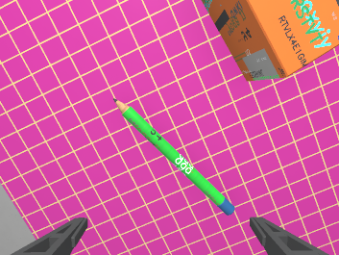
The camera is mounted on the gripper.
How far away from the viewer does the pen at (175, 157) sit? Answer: Approx. 8.0 inches
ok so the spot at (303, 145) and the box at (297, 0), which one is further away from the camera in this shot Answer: The spot at (303, 145)
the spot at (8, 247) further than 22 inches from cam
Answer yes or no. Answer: Yes
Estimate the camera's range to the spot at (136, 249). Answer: Approx. 9.0 inches
